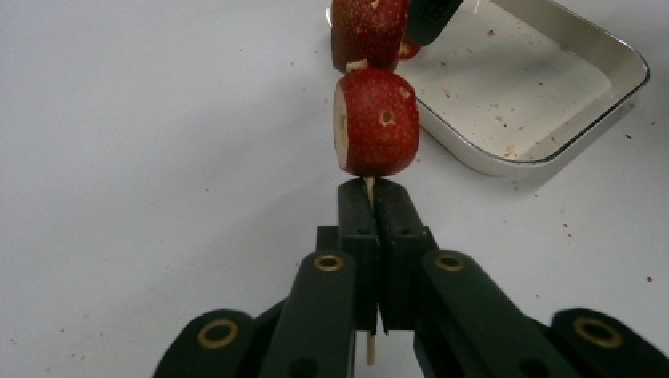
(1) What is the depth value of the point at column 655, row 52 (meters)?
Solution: approximately 0.243 meters
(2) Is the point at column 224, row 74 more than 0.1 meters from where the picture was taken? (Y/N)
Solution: Y
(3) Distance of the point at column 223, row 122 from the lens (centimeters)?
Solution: approximately 17.2 centimeters
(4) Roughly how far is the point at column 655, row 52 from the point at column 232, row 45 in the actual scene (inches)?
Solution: approximately 11.4 inches
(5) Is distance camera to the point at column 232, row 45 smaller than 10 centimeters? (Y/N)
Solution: N
